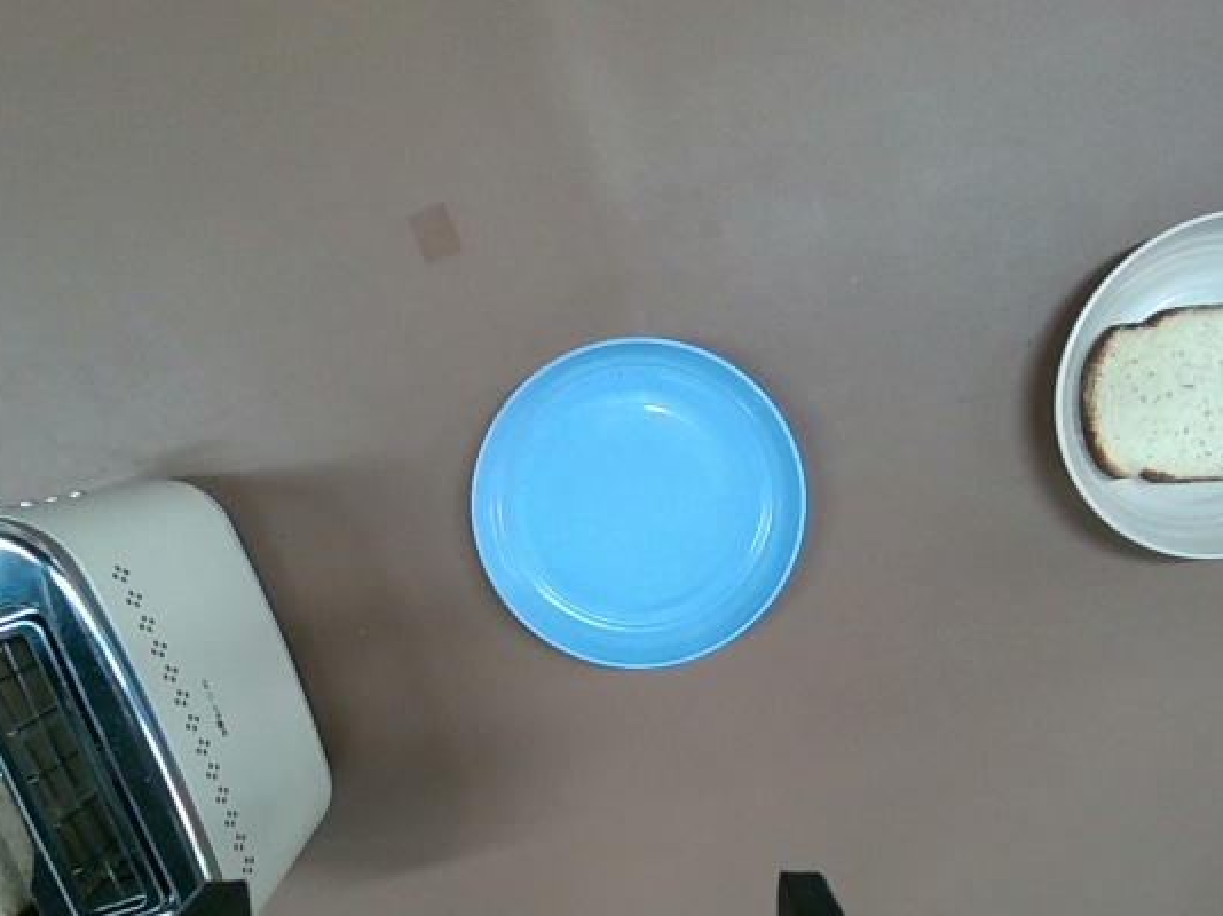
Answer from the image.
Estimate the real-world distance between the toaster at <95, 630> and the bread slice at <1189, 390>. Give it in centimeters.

59.5 cm

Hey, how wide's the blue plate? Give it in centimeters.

19.8 cm

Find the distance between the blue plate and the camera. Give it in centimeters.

54.1 cm

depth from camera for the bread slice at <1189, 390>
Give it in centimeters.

51.0 cm

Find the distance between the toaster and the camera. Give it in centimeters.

38.9 cm

